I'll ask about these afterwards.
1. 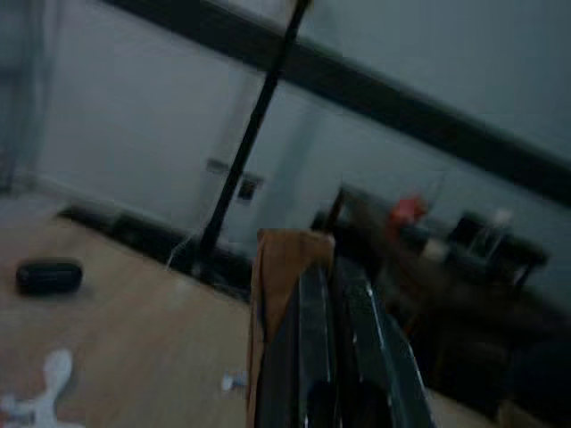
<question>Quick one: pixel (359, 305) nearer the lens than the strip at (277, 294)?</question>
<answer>yes</answer>
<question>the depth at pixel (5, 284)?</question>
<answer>about 369 millimetres</answer>
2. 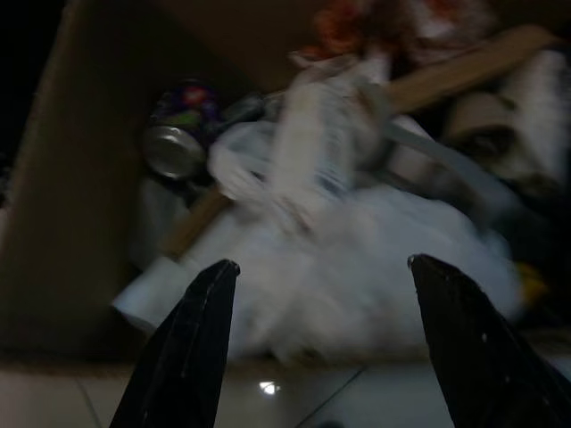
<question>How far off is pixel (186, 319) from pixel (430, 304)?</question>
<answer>about 61 millimetres</answer>
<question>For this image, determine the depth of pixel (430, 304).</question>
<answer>about 96 millimetres</answer>
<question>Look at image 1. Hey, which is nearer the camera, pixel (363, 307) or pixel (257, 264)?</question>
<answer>pixel (363, 307)</answer>
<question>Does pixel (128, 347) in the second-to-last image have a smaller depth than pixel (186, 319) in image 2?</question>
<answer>no</answer>
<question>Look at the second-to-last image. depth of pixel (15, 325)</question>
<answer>about 333 millimetres</answer>
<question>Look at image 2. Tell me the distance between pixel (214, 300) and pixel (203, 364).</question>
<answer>about 16 millimetres</answer>
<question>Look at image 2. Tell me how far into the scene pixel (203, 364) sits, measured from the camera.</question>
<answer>about 76 millimetres</answer>
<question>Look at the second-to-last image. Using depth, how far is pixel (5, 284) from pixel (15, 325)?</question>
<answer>about 61 millimetres</answer>
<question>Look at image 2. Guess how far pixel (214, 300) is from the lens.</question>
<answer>about 88 millimetres</answer>
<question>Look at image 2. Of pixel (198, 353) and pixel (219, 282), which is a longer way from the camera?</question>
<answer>pixel (219, 282)</answer>
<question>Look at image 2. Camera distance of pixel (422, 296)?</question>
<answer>about 103 millimetres</answer>
